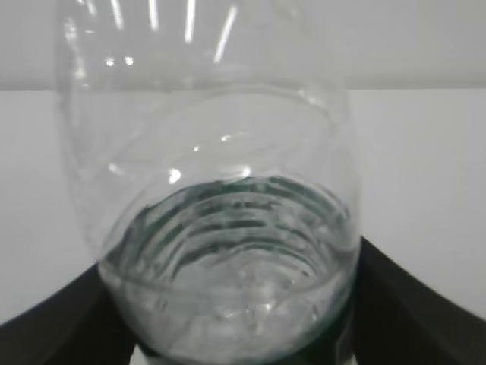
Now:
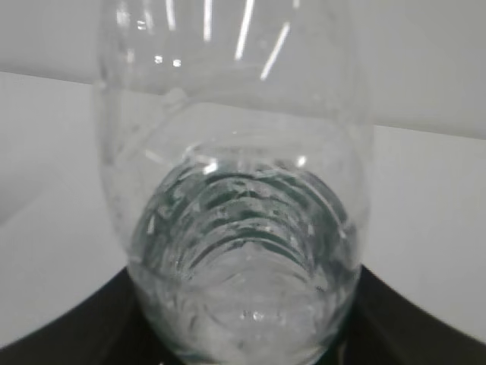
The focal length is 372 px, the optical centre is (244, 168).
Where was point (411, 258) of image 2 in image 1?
out of view
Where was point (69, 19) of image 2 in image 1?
[32, 10]
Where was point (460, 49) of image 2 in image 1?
out of view
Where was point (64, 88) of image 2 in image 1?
[43, 96]
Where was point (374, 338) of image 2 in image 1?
on the gripper
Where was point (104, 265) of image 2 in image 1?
hidden
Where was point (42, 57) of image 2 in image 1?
[16, 63]
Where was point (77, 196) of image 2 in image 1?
[19, 233]
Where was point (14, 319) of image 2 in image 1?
out of view
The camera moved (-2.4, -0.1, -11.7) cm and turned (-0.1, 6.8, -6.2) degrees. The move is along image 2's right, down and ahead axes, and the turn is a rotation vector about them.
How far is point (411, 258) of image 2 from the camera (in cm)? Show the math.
Same point in image 1: out of view, so can't triangulate
Depth by eye ≈ 27.9 cm
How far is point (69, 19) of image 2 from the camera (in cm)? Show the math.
Same point in image 1: (32, 10)
Lens distortion: small
Without the rotation = (32, 10) rotated by (0.1, -6.8, 6.2) degrees = (-11, -29)
Shift in x = -11 - 69 = -80 px
Pixels from centre = -11 - 244 = -255 px
Depth = (focal length · move right - pixels from centre · move ahead) / shift = (372 · (-2.4) - (-255) · (-11.7)) / (-80) = (-892.8 - 2983.5) / (-80) = -3876.3 / (-80) = 48.5 cm
